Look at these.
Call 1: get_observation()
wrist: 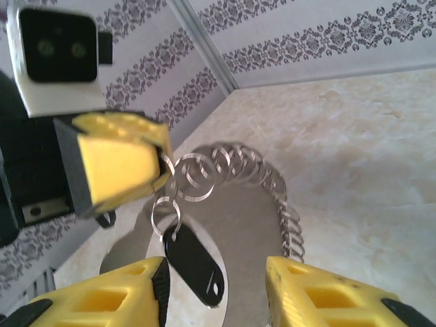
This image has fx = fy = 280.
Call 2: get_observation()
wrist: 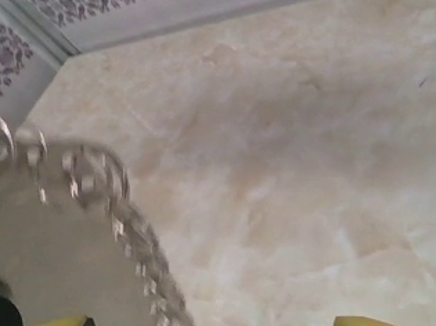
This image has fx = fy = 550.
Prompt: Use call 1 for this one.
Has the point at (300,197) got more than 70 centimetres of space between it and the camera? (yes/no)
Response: No

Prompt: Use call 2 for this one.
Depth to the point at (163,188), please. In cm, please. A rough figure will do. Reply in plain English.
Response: The point at (163,188) appears at a camera distance of 49 centimetres.

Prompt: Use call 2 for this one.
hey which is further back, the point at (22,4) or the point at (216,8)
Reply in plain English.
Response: Comparing the point at (22,4) with the point at (216,8), the object at greater depth is the point at (22,4).

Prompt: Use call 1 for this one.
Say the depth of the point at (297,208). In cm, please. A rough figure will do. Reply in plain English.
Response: The point at (297,208) appears at a camera distance of 39 centimetres.

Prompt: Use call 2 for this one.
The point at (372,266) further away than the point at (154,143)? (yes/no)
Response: No

